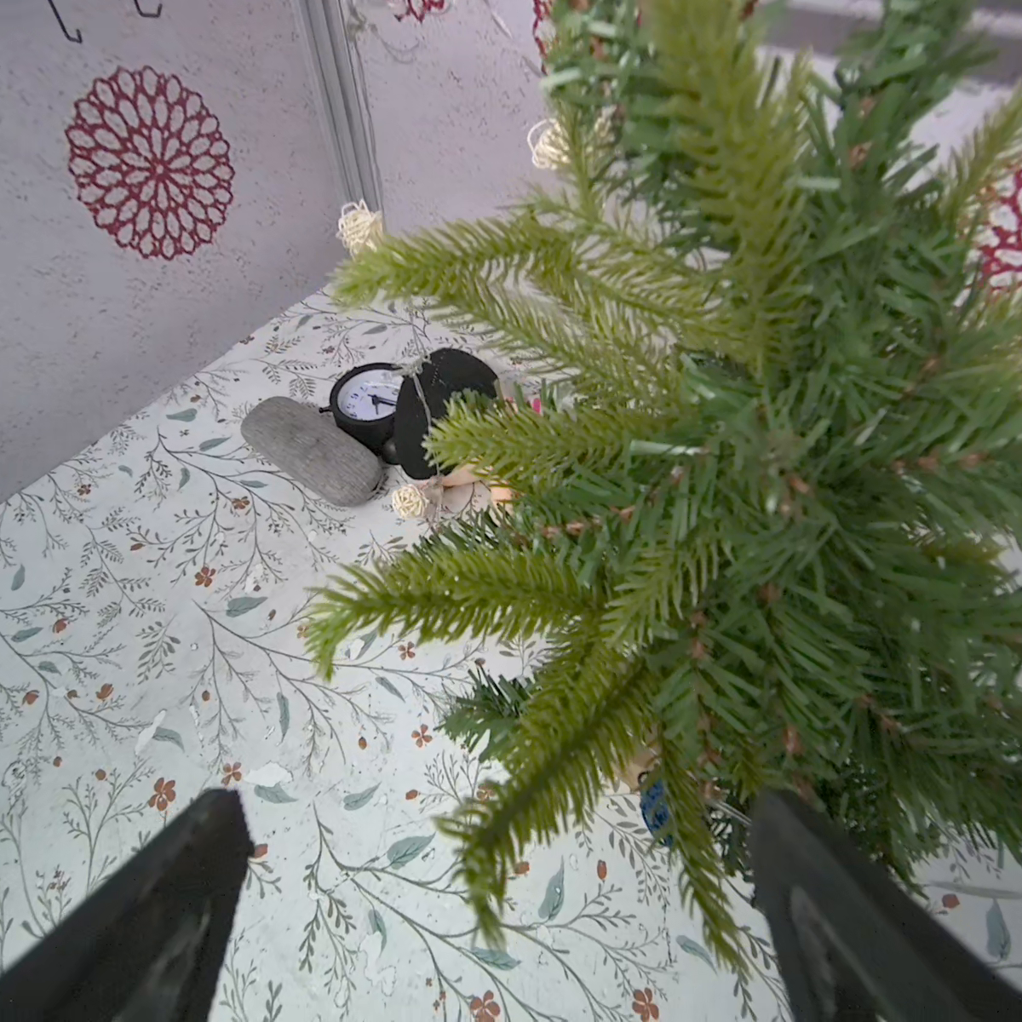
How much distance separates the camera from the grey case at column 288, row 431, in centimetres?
54.6 centimetres.
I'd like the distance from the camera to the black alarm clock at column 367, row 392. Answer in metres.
0.575 metres.
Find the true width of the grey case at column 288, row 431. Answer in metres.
0.063 metres.
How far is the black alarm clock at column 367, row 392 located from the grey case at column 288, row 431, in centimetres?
8.5 centimetres.
